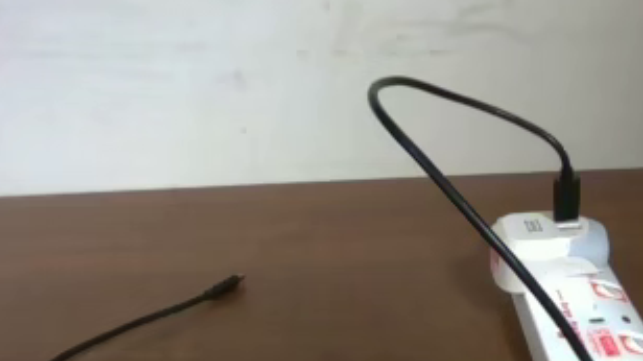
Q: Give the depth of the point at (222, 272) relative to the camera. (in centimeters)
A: 49.4 centimeters
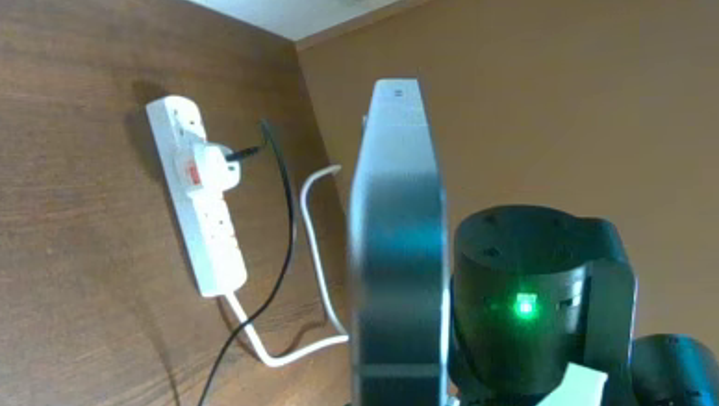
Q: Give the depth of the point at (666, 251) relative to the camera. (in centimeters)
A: 85.5 centimeters
